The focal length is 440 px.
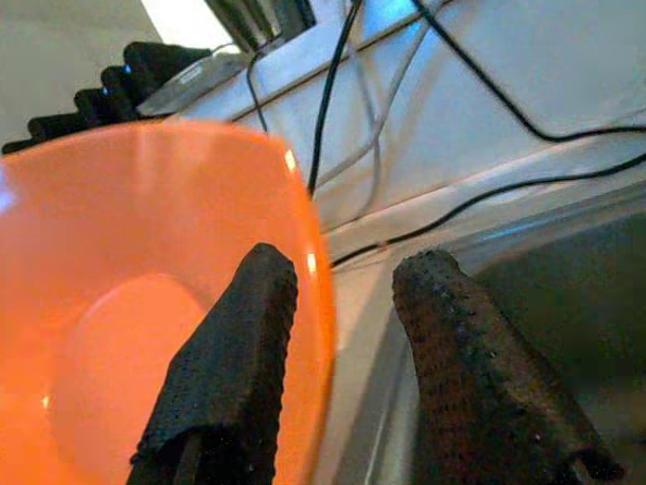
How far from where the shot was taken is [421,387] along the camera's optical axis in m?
0.087

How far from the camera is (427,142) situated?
0.445m

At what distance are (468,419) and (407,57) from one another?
0.346 metres

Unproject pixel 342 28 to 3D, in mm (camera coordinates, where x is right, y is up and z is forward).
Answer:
(17, 188, 380)

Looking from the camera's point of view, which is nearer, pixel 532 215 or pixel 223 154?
pixel 223 154

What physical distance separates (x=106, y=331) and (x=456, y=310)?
0.630ft

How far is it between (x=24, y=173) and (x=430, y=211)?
365 mm

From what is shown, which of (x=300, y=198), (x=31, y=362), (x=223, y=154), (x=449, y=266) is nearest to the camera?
(x=449, y=266)

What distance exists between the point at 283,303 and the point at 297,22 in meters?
0.473

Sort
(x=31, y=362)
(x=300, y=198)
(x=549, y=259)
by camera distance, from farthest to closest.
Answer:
(x=549, y=259) > (x=31, y=362) > (x=300, y=198)

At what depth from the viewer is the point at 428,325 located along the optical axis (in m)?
0.082

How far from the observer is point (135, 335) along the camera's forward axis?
0.687 feet

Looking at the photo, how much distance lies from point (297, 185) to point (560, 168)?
13.44 inches

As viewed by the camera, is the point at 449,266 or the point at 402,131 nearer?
the point at 449,266

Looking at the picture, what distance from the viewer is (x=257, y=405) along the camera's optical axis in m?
0.063

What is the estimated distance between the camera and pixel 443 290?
8.0cm

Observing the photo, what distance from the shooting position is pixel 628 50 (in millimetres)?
366

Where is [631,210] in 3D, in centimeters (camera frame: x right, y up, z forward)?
(23.0, 2.4, 32.7)

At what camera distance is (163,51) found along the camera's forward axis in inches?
23.15

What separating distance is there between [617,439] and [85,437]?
37.4 centimetres

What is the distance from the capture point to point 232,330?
0.070 m

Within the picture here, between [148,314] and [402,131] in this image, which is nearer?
[148,314]

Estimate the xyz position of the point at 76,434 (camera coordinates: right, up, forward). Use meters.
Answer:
(-0.110, -0.086, 0.196)
